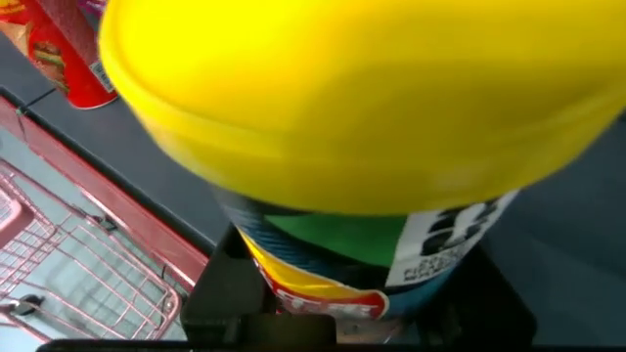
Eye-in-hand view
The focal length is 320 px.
Need depth of point (x=549, y=302) from the camera. Give it in millimeters. Number only. -> 200
Does point (x=603, y=332) lie farther from the camera than point (x=183, y=207)? True or false? -> false
What's the length of the vector from point (x=123, y=174) to point (x=97, y=132) (millimeters)? Number only. -> 72
Between point (x=549, y=302) and point (x=529, y=256), how far is it (millimeters)? Number only. -> 29
Is point (x=123, y=174) nearer to the camera than point (x=593, y=221), or the other way round? -> point (x=593, y=221)
I'd like to know the distance between point (x=593, y=221) and point (x=183, y=207). Give it in millimeters. Number only. -> 300
i need the depth for point (x=97, y=132)
Give it in millimeters. Number only. -> 314
